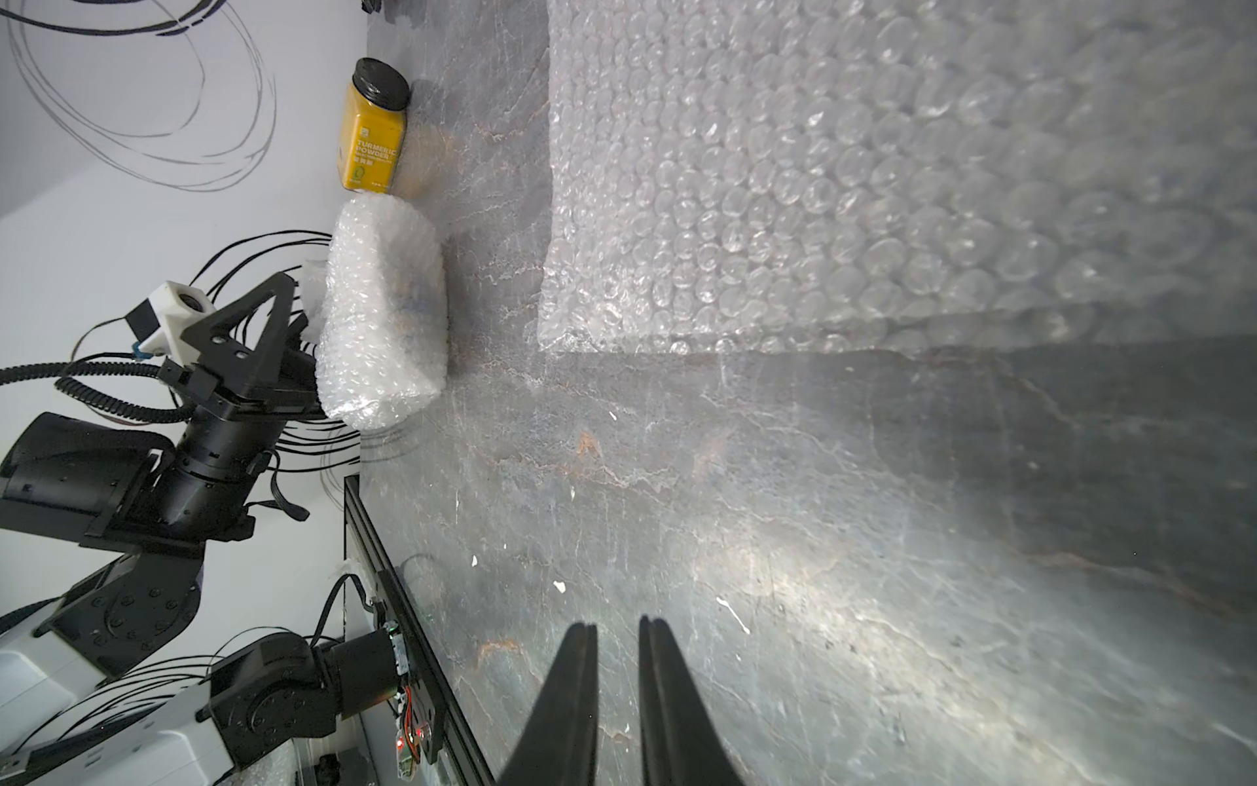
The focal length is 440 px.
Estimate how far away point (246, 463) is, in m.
0.330
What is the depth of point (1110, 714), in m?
0.092
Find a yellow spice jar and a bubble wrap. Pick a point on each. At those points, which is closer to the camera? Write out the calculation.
Yellow spice jar: pixel (377, 96), depth: about 37.3 cm
Bubble wrap: pixel (382, 339), depth: about 28.2 cm
Depths: 28.2 < 37.3
Answer: bubble wrap
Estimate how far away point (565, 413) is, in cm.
23.5
